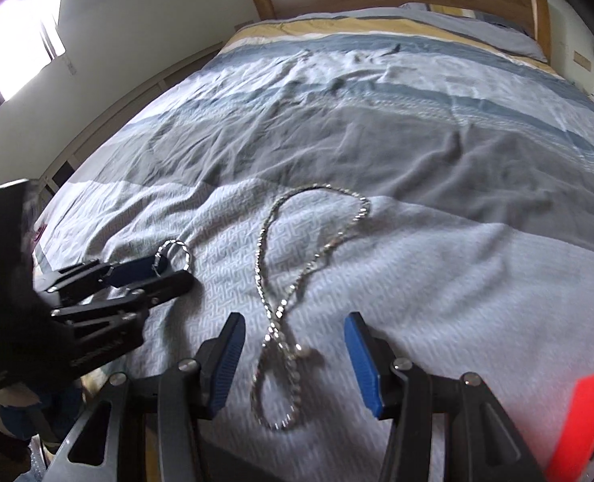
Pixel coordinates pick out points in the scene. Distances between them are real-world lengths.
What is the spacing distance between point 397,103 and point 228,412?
34.1cm

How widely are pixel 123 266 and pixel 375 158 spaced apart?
0.738 ft

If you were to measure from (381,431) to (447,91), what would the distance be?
1.328 feet

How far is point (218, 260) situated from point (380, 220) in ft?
0.37

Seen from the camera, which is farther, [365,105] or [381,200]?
[365,105]

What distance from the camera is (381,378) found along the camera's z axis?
0.221ft

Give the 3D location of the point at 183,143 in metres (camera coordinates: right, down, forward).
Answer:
(-0.169, -0.148, 0.321)

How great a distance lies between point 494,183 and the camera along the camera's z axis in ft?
0.49

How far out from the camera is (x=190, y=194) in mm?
222

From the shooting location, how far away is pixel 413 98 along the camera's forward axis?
26.0cm

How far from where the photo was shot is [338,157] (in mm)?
200

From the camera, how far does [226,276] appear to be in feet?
0.51

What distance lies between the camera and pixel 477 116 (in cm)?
21.3

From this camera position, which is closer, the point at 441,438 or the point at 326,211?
the point at 441,438

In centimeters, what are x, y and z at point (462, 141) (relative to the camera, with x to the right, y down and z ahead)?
(16.0, -9.9, 18.6)

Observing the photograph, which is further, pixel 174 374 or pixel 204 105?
pixel 204 105

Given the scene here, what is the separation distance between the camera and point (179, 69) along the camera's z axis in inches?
49.24

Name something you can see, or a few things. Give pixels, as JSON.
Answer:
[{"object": "red box", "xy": [580, 416]}]
